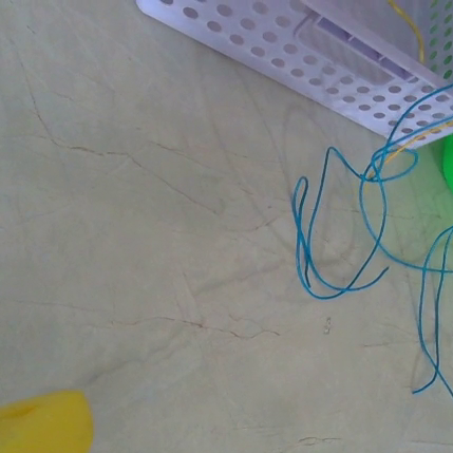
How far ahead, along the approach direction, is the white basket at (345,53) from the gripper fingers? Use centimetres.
roughly 20.5 centimetres
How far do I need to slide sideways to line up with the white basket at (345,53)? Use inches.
1.3 inches right
